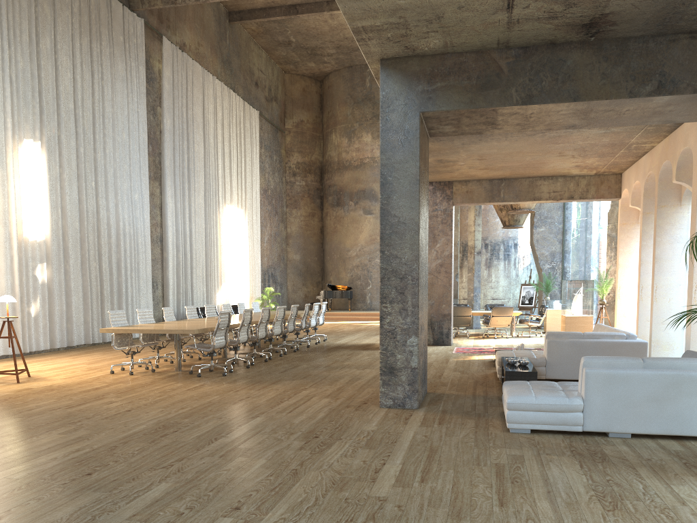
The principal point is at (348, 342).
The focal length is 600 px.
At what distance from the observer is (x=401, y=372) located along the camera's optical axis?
677 cm

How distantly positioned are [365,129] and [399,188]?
73.6 feet

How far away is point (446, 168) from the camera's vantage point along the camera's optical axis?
1247 cm

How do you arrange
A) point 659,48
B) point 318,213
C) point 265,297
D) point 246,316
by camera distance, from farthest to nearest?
point 318,213 > point 265,297 > point 246,316 > point 659,48

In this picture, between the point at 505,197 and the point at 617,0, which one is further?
the point at 505,197

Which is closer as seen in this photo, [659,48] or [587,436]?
[587,436]

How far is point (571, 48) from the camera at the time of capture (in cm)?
611

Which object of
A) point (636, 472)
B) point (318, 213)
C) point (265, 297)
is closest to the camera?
point (636, 472)

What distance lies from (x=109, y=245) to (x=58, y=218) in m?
1.91

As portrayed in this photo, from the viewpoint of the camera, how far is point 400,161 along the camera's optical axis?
6.57 m

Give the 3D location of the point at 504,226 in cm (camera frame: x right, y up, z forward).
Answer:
(592, 439, 2266)

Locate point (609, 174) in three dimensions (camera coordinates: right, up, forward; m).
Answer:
(5.75, 3.69, 13.18)

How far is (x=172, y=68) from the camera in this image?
706 inches

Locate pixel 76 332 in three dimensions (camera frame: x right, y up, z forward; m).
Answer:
(-6.28, 0.23, 13.81)

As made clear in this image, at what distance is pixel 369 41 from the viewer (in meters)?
6.05

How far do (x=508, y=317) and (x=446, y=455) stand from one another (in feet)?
39.0

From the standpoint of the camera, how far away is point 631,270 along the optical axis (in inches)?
524

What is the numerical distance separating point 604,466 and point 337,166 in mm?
25684

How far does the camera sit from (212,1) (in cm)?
1546

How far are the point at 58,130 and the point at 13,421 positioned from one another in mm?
9324

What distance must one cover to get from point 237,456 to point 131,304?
40.3 ft

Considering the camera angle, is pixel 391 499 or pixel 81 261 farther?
pixel 81 261

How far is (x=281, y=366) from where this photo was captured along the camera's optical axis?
10.6 metres
